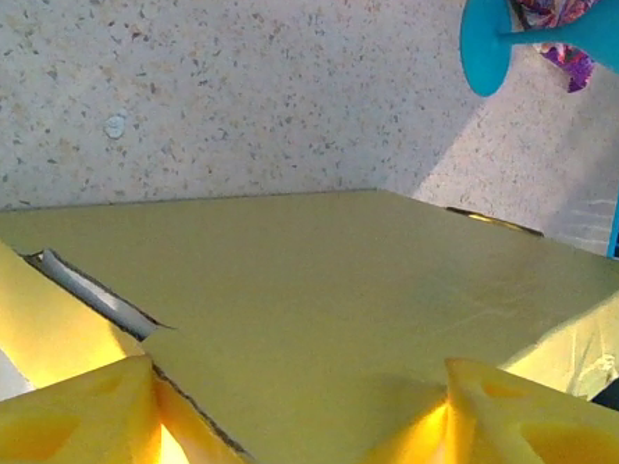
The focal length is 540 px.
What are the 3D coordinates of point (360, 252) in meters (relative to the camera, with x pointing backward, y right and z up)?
(-0.169, 0.016, -0.006)

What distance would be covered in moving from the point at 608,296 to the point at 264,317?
10.9 cm

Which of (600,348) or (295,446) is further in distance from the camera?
(600,348)

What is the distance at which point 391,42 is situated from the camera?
286mm

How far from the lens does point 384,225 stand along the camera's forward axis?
20.8 centimetres

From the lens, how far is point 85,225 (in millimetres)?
157

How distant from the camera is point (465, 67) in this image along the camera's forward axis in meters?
0.34

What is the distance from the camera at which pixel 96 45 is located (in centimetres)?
16.9

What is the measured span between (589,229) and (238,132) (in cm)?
50.9

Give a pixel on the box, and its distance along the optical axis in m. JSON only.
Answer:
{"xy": [376, 306], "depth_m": 0.129}

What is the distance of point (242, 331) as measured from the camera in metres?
0.11

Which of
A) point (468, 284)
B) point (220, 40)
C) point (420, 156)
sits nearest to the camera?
point (468, 284)

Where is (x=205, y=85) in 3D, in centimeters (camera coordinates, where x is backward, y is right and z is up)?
(-20.3, -4.0, 5.6)

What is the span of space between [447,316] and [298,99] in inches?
5.59

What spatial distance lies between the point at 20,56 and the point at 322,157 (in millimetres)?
141

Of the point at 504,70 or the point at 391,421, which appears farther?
the point at 504,70

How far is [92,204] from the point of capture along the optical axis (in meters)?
0.18

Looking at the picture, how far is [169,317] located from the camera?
0.11 metres
